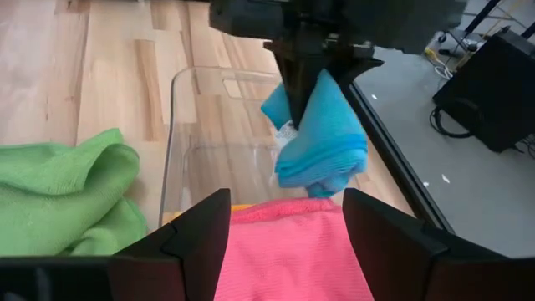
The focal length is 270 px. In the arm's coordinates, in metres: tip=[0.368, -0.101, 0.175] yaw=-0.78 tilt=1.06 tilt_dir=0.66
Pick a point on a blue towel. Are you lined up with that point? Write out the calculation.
Blue towel: pixel (322, 143)
Going straight down, the gripper lands at: (251, 263)
Error right in the picture: about 0.037 m
Error up in the picture: about 0.068 m
Picture right, in the arm's axes = (cos(yaw), sin(yaw)) = (cos(-0.78), sin(-0.78)) = (0.711, -0.703)
Picture up, in the arm's axes = (-sin(yaw), cos(yaw)) = (0.703, 0.711)
Move = error right * picture right + error up * picture up = 0.037 * (0.711, -0.703) + 0.068 * (0.703, 0.711) = (0.074, 0.022) m
New position = tip + move = (0.368, -0.101) + (0.074, 0.022) = (0.442, -0.079) m
Distance to move = sqrt(0.074^2 + 0.022^2) = 0.077 m
Lined up (within 0.02 m)? 0.077 >= 0.02, so no
